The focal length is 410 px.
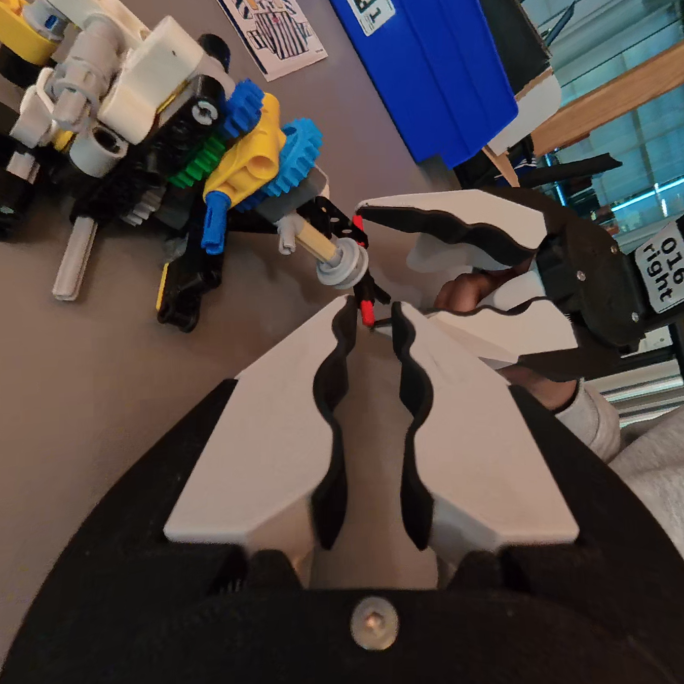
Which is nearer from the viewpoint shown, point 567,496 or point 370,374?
point 567,496

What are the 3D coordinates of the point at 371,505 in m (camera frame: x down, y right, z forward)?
(0.072, 0.015, 0.179)

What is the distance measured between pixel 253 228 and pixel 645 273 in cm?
20.4

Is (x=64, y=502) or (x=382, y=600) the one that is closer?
(x=382, y=600)

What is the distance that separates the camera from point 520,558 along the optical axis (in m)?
0.06

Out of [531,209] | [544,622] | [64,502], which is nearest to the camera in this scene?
[544,622]

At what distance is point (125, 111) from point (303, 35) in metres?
0.24

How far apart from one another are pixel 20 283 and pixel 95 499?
0.05 metres

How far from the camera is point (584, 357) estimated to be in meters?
0.18

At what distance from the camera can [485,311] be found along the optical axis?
16.5 cm

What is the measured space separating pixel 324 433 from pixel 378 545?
117 mm

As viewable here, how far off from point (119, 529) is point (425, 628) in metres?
0.05

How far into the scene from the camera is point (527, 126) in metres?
0.40

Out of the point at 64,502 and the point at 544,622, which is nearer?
the point at 544,622

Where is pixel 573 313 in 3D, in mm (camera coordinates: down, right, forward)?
(-14, 117, 192)

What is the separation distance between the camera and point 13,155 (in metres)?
0.10

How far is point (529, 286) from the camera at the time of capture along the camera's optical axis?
0.21 metres

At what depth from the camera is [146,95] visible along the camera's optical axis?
9.5 cm

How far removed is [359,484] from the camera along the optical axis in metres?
0.18

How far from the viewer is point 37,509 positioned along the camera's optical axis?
3.61 inches

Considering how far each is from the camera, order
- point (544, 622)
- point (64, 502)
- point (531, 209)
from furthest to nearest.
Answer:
point (531, 209) → point (64, 502) → point (544, 622)

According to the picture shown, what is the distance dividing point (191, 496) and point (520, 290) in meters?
0.19

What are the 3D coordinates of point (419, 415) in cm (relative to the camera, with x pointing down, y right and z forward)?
(1.8, 2.0, 9.6)
